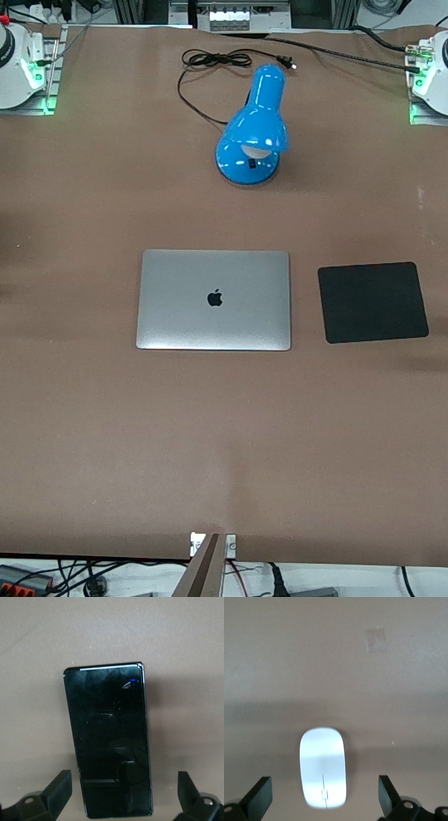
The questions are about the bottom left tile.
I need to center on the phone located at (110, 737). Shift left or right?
left
